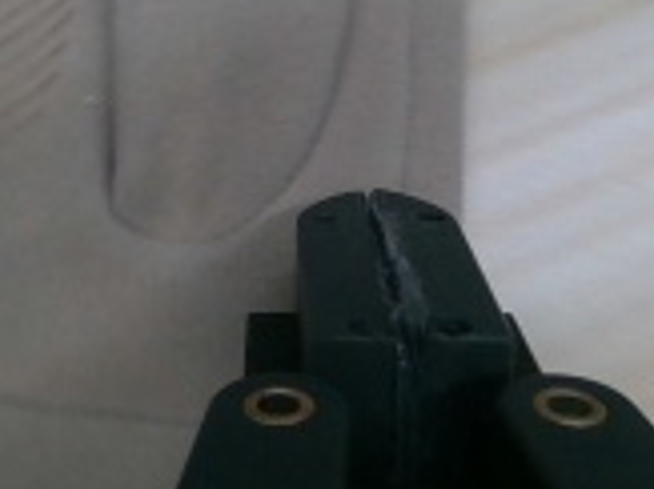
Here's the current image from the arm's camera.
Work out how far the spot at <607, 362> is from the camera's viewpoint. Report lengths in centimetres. I'd estimate 11.6 cm.
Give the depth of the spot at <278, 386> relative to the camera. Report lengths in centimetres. The camera is 7.5 cm from the spot at <278, 386>.
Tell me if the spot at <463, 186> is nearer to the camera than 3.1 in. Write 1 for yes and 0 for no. 0
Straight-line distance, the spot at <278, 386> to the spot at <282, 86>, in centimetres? They're about 5.2 cm apart.
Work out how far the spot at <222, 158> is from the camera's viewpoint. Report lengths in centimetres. The camera is 10.9 cm from the spot at <222, 158>.
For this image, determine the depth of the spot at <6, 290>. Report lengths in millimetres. I'd estimate 99 mm.
